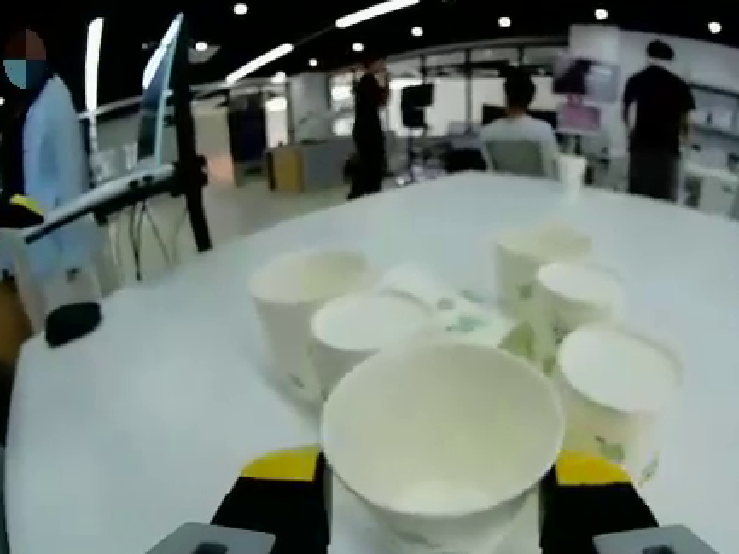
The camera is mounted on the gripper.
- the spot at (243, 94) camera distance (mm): 5889
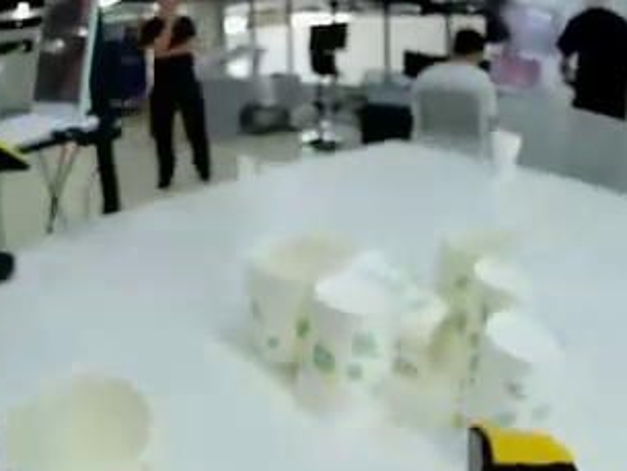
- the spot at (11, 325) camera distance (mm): 326
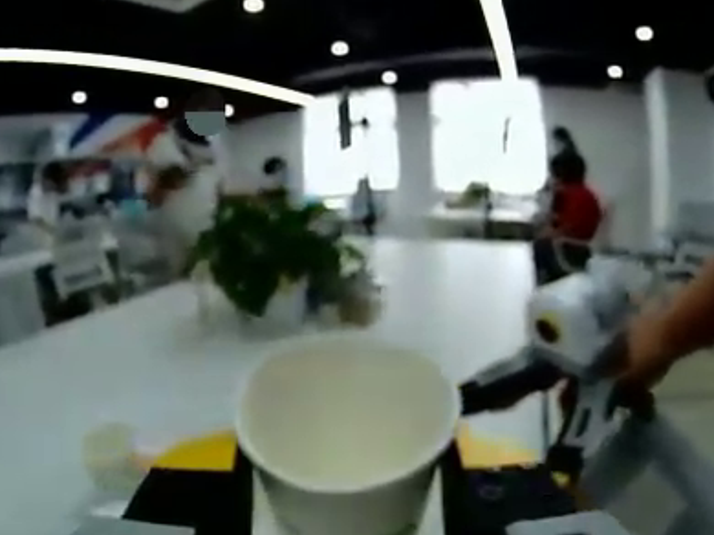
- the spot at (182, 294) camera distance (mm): 1240
